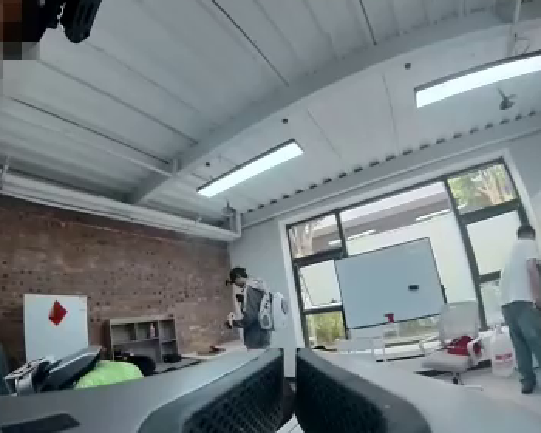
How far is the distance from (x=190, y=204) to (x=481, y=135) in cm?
425.3

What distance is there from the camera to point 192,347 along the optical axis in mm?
2988

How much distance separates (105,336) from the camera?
2122 mm

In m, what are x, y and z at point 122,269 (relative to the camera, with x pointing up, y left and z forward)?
(-0.631, 1.841, 2.609)

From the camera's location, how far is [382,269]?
2519mm

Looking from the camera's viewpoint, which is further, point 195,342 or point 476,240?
point 195,342

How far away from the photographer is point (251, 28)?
1.291 m

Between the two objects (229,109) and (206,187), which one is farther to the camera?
(206,187)

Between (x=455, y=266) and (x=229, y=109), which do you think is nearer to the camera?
(x=229, y=109)

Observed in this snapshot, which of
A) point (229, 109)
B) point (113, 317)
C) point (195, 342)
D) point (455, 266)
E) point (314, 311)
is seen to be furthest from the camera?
point (314, 311)

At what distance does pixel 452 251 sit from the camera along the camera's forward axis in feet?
8.617

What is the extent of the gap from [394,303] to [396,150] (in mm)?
1946

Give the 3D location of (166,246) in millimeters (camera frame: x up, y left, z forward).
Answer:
(-423, 1530, 3263)

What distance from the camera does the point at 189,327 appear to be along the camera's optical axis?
3.099 m

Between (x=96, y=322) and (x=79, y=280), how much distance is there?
49.5 centimetres

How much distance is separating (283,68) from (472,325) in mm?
2790

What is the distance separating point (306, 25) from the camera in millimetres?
1296

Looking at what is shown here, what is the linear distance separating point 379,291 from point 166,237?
9.842 ft

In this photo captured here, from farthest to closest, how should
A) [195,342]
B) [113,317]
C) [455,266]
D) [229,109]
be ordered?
[195,342], [455,266], [113,317], [229,109]

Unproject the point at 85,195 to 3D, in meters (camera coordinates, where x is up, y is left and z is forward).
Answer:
(0.253, 1.952, 2.144)

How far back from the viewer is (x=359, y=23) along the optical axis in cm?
128.1

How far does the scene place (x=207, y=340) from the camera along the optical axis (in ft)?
10.688

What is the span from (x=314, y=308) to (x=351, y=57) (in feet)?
10.963
